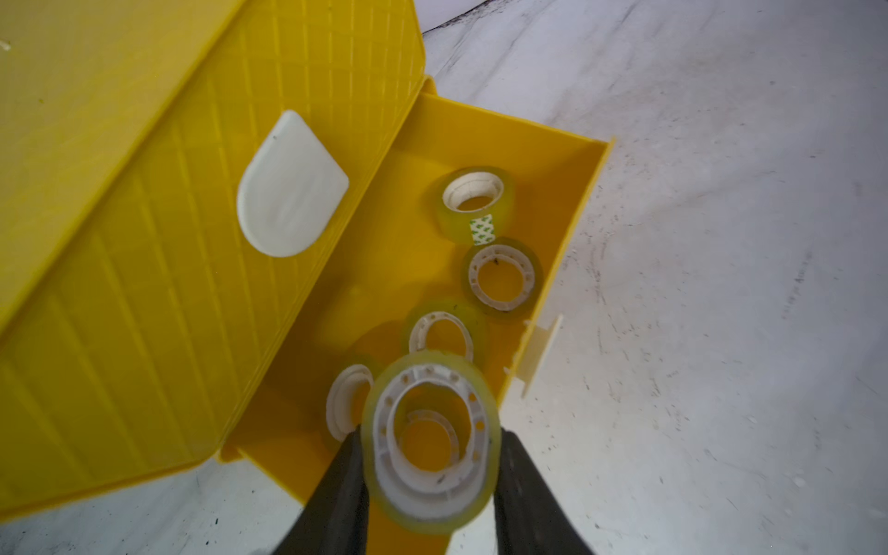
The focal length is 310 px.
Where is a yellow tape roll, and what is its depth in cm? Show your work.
Pixel: (473, 224)
Edges: (436, 205), (514, 205)
Span in the image = 514 − 436 = 78 px
True span ≈ 4.5 cm
Distance from the camera = focal length × true span / span in the image = 310 × 4.5 / 78 = 17.9 cm
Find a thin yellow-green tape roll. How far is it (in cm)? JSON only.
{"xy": [451, 311], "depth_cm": 15.9}
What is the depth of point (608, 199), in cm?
27.3
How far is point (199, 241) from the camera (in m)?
0.088
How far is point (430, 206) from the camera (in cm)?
21.0
